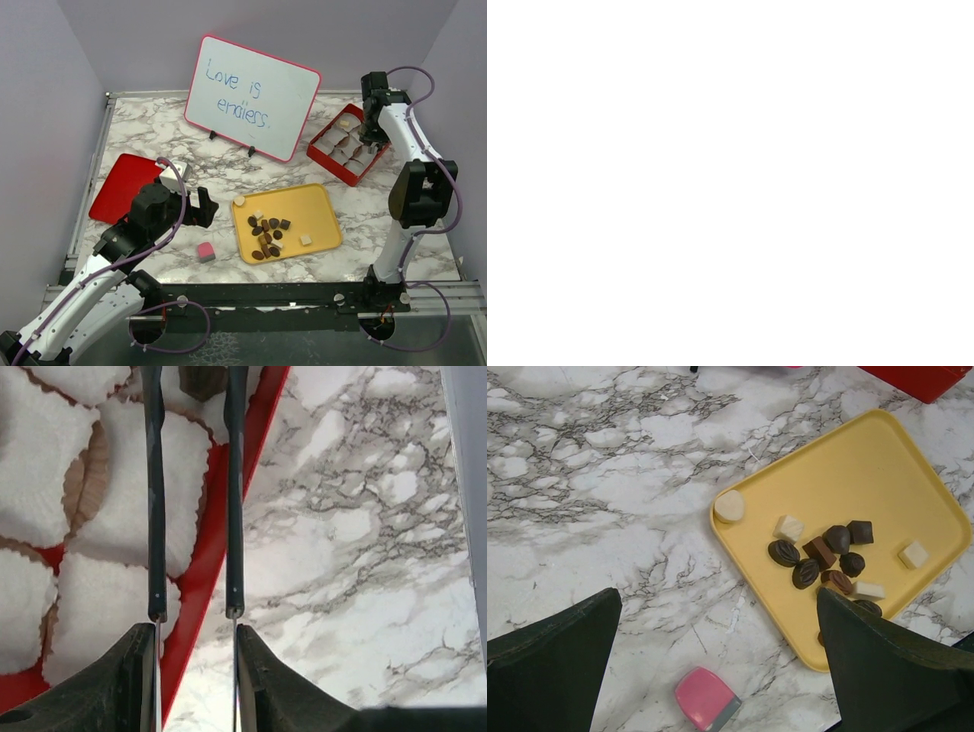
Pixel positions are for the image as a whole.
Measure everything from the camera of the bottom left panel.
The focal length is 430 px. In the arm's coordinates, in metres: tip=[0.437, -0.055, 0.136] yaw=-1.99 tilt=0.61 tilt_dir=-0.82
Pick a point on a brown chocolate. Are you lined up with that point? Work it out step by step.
Brown chocolate: at (203, 375)
Going straight down, the gripper lands at: (152, 554)
Offset right in the picture ≈ 0.030 m
Offset up in the picture ≈ 0.094 m
Picture right, in the arm's axes = (cos(yaw), sin(yaw)) = (cos(-1.99), sin(-1.99)) = (-0.407, -0.913)
Picture up, in the arm's axes = (-sin(yaw), cos(yaw)) = (0.913, -0.407)
Move = offset right · picture right + offset up · picture up = 0.030 · (-0.407, -0.913) + 0.094 · (0.913, -0.407) = (0.074, -0.066) m
New position = tip + move = (0.437, -0.055) + (0.074, -0.066) = (0.511, -0.121) m
Distance to move = √(0.074² + (-0.066)²) = 0.099 m
Lined up (within 0.02 m)? 0.099 ≥ 0.02, so no
